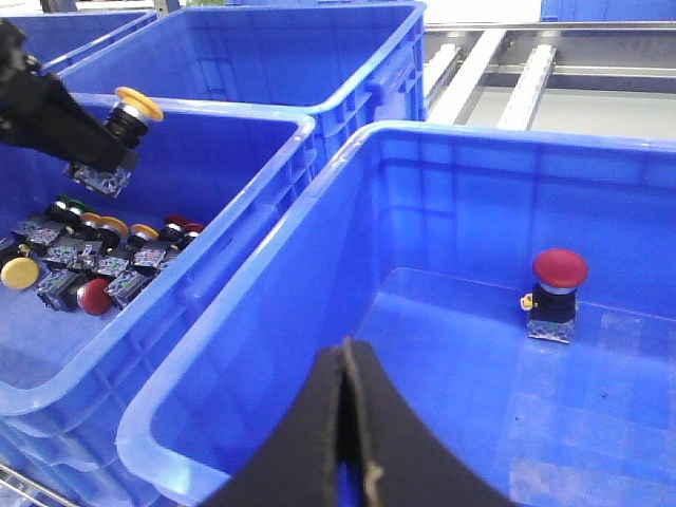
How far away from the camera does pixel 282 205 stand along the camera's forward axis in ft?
1.321

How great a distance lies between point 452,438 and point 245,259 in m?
0.188

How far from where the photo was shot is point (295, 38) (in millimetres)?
703

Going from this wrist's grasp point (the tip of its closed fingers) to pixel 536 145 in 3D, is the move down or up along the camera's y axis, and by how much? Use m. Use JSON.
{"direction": "up", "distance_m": 0.098}

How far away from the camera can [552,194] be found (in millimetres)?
374

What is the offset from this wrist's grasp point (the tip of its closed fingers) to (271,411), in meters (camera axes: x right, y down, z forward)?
(-0.045, 0.075, 0.212)

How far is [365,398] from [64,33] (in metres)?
1.025

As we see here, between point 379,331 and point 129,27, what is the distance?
27.45 inches

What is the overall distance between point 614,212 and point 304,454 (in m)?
0.352

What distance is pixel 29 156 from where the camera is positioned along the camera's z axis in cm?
66.6

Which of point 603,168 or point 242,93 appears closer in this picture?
point 603,168

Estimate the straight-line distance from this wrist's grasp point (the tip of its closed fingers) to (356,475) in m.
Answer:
0.029

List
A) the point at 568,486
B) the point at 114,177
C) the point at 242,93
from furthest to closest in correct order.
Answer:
the point at 242,93, the point at 114,177, the point at 568,486

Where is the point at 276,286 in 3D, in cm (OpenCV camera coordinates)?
(-4.0, 2.6, 30.9)

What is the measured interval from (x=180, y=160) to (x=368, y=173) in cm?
21.9

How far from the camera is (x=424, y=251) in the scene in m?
0.465

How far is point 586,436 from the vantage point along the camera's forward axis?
34.4 cm

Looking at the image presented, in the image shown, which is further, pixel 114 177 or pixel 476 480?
pixel 114 177

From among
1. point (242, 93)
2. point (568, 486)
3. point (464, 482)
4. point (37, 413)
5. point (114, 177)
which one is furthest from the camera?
point (242, 93)

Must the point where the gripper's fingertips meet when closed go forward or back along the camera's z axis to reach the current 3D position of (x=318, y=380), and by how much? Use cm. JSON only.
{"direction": "back", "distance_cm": 2.2}

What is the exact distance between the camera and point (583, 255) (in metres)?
0.396

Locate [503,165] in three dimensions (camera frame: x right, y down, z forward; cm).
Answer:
(11.7, -5.6, 37.6)

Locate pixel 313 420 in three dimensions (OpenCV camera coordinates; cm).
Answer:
(-0.5, 2.8, 8.3)

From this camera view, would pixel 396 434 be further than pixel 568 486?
No

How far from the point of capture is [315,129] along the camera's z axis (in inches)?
17.01

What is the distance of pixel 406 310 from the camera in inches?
17.82

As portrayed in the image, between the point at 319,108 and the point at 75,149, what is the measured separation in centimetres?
18.5
